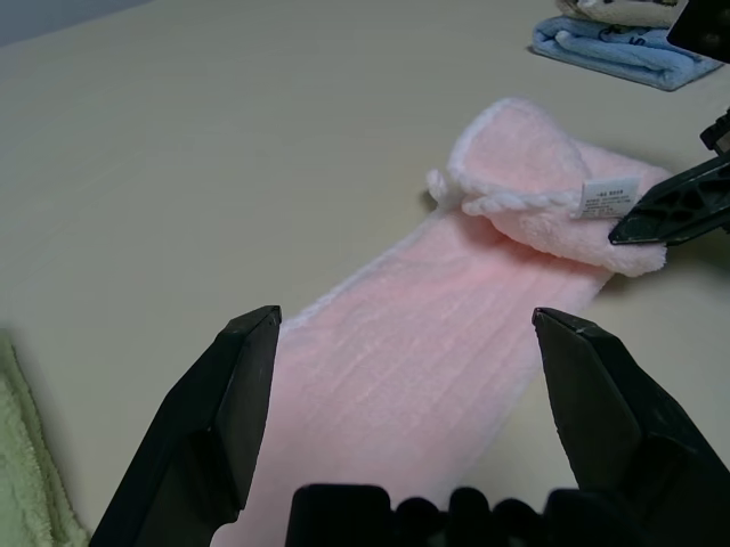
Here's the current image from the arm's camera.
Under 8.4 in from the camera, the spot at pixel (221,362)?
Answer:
yes
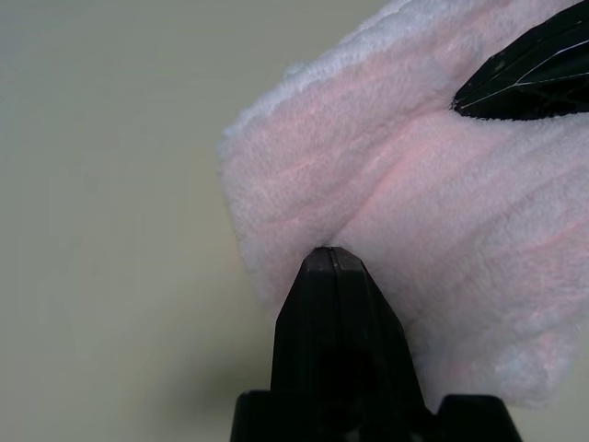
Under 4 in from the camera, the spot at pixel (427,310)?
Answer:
no
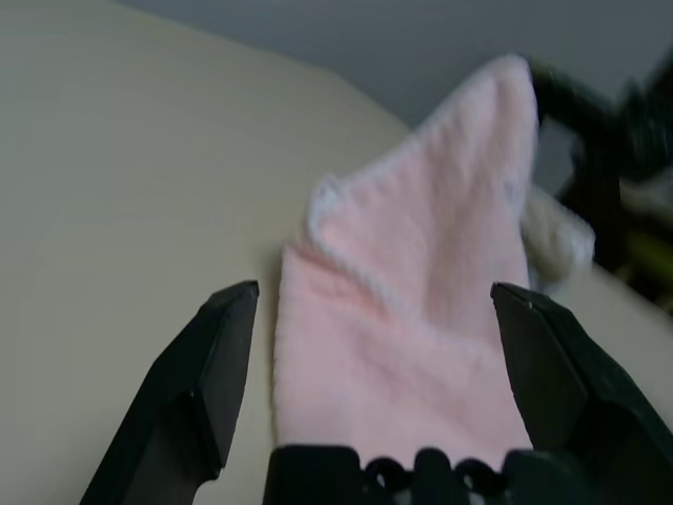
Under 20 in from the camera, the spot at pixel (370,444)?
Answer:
yes
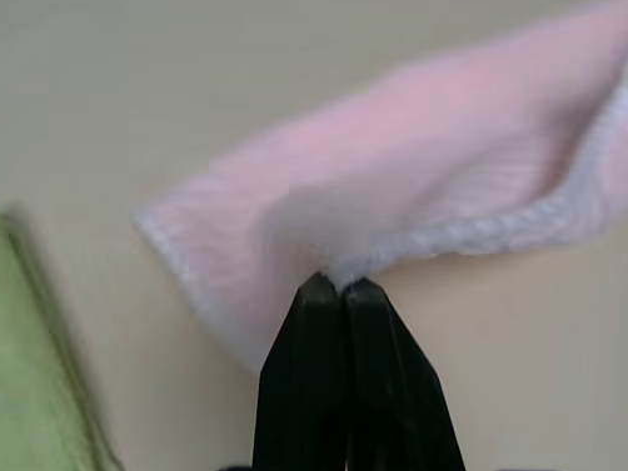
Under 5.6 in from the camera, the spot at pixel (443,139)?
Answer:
no
